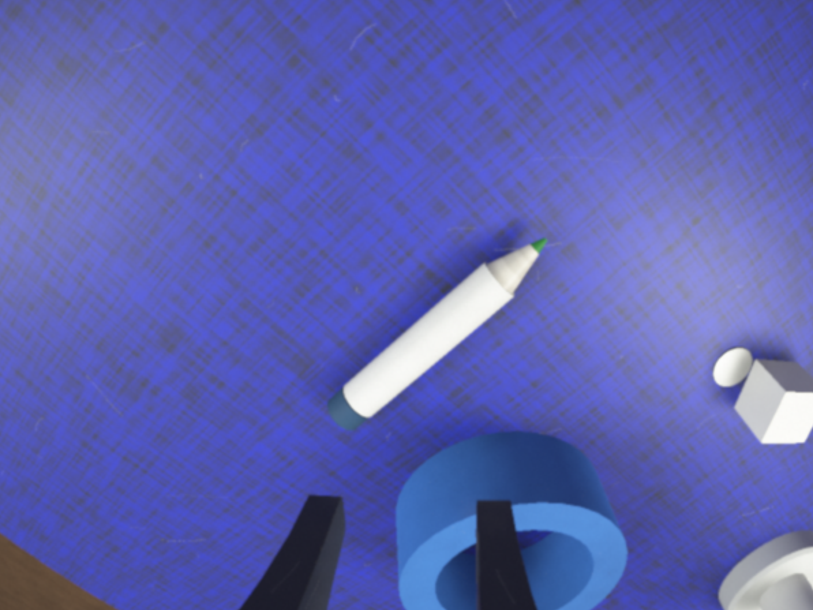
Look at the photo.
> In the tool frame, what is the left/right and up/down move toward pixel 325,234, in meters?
left 0.043 / up 0.031
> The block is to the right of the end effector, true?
yes
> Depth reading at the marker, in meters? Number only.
0.229
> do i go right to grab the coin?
yes
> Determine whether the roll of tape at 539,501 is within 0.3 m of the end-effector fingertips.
yes
